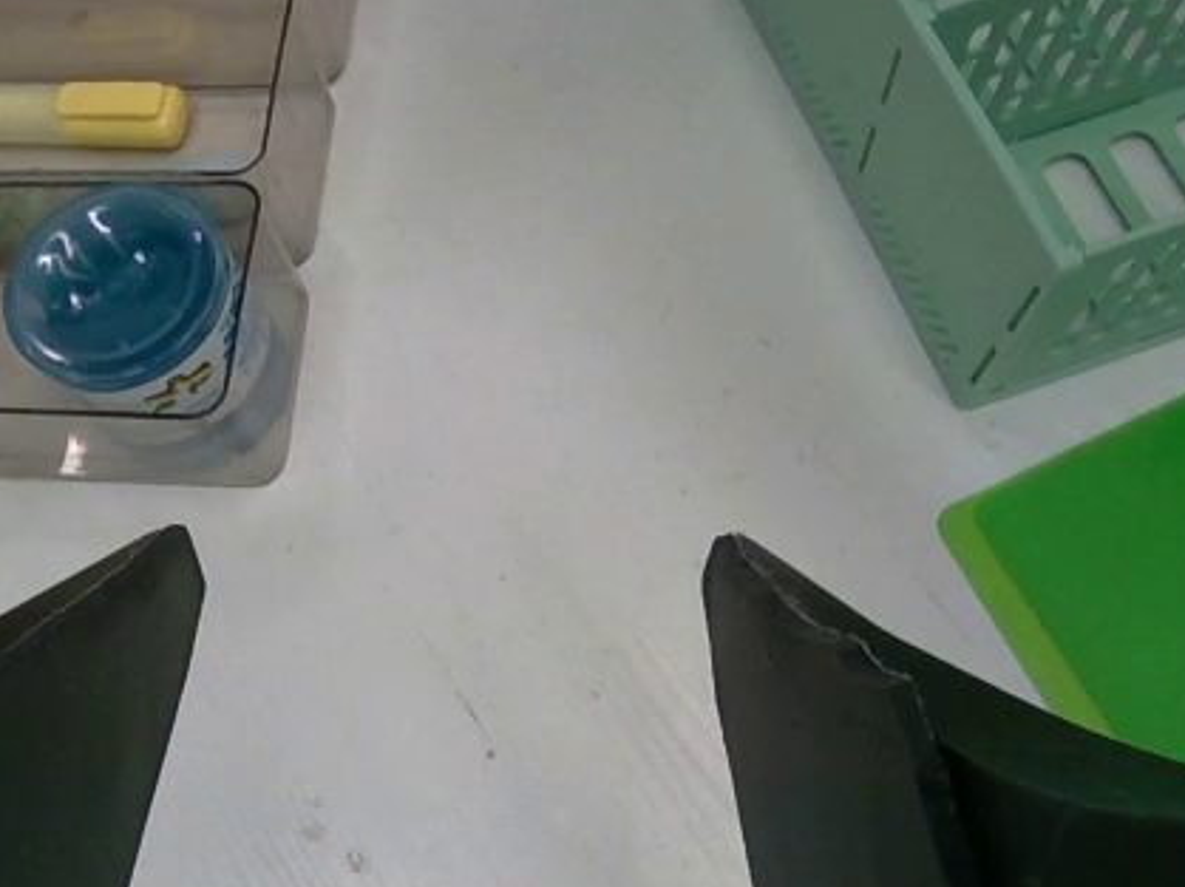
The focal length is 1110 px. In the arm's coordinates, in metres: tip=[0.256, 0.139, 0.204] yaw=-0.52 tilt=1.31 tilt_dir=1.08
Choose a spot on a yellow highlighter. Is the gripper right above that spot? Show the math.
Yellow highlighter: pixel (46, 114)
Going straight down, the gripper lands at: (528, 762)
Gap right in the picture ≈ -0.175 m
Gap up in the picture ≈ 0.227 m
Picture right, in the arm's axes = (cos(yaw), sin(yaw)) = (cos(-0.52), sin(-0.52)) = (0.868, -0.497)
Picture up, in the arm's axes = (-sin(yaw), cos(yaw)) = (0.497, 0.868)
Move = gap right * picture right + gap up * picture up = -0.175 * (0.868, -0.497) + 0.227 * (0.497, 0.868) = (-0.039, 0.284) m
New position = tip + move = (0.256, 0.139) + (-0.039, 0.284) = (0.217, 0.423) m
Distance to move = sqrt((-0.039)^2 + 0.284^2) = 0.287 m
Lined up (within 0.02 m)? 0.287 >= 0.02, so no
